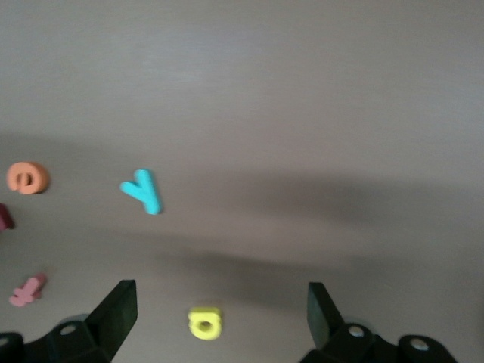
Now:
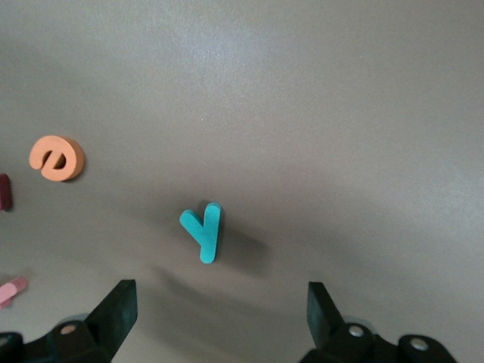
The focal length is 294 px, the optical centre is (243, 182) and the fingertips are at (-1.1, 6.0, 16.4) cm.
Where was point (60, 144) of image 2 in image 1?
[24, 166]
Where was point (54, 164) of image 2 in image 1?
[25, 182]
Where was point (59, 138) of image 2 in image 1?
[22, 162]
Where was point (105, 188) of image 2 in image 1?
[68, 188]
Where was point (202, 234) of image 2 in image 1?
[141, 193]
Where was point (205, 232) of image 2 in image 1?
[144, 191]
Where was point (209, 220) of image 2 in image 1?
[143, 181]
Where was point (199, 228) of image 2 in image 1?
[137, 189]
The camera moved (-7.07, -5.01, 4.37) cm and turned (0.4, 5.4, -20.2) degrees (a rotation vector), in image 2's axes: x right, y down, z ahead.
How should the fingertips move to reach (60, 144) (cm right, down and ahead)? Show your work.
Match in image 1: (24, 166)
Lens distortion: small
Corrected for the turn = (24, 166) rotated by (-0.4, -5.4, 20.2) degrees = (-1, 81)
Parallax in y = 81 - 144 = -63 px
Pixels from centre = 81 - 182 = -101 px
Depth = (focal length · move down - pixels from centre · move ahead) / parallax = (294 · (-5.01) - (-101) · 4.37) / (-63) = (-1472.94 - (-441.37)) / (-63) = -1031.57 / (-63) = 16.4 cm
Right of the camera ≈ -10.4 cm
Down from the camera ≈ -2.2 cm
Offset = (right, down, depth) - fingertips = (-10.4, -2.2, 16.4) - (-1.1, 6.0, 16.4) = (-9.3, -8.2, 0.0) cm
Is that point where the fingertips would close? no
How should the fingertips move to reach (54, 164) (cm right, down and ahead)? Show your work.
Match in image 1: (25, 182)
Lens distortion: small
Corrected for the turn = (25, 182) rotated by (-0.4, -5.4, 20.2) degrees = (-6, 98)
Parallax in y = 98 - 164 = -66 px
Pixels from centre = 98 - 182 = -84 px
Depth = (focal length · move down - pixels from centre · move ahead) / parallax = (294 · (-5.01) - (-84) · 4.37) / (-66) = (-1472.94 - (-367.08)) / (-66) = -1105.86 / (-66) = 16.8 cm
Right of the camera ≈ -11.0 cm
Down from the camera ≈ -1.0 cm
Offset = (right, down, depth) - fingertips = (-11.0, -1.0, 16.8) - (-1.1, 6.0, 16.4) = (-9.9, -7.0, 0.4) cm
Is that point where the fingertips would close? no
